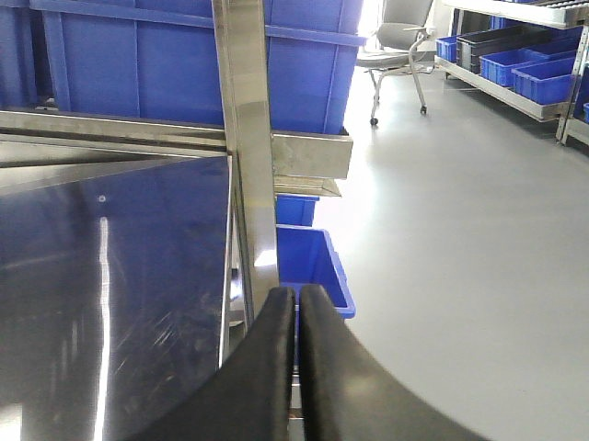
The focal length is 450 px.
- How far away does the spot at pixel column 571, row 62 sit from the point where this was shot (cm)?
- Approx. 301.2 centimetres
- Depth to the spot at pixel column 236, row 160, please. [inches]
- Approx. 25.6 inches
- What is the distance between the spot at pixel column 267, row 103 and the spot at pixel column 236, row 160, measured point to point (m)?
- Approx. 0.095 metres
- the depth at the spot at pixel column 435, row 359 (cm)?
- Approx. 128.8 centimetres
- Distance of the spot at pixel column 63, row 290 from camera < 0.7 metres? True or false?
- True
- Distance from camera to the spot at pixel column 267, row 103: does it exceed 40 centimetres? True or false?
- True
